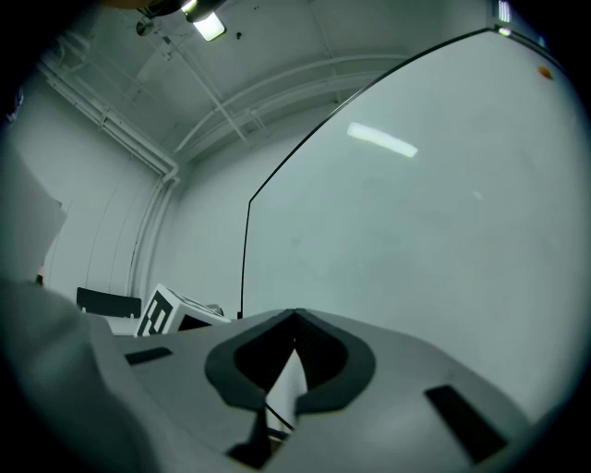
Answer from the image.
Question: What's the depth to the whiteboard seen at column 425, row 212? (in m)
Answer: 0.141

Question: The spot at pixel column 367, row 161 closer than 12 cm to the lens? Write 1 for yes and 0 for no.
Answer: 0

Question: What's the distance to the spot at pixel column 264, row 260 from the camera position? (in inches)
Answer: 17.7

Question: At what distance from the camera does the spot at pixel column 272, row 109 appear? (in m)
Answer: 1.384

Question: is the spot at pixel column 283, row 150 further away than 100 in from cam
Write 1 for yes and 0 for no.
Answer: 0

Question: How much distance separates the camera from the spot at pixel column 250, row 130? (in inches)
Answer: 70.2

